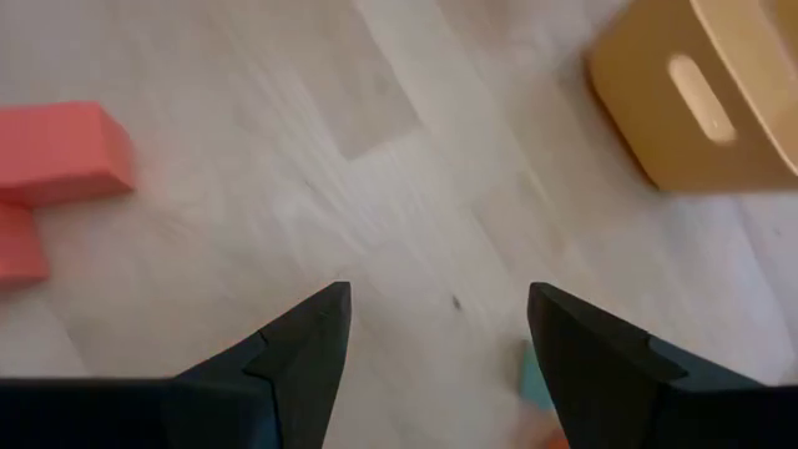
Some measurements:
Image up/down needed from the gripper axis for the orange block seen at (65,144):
up
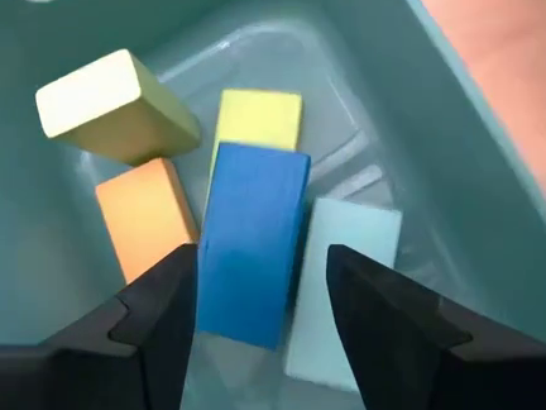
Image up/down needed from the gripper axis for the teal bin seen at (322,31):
up
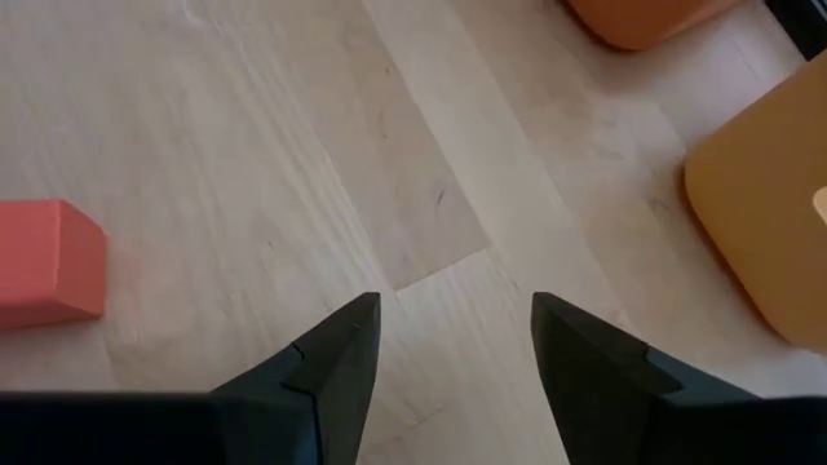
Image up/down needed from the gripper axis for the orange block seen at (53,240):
up
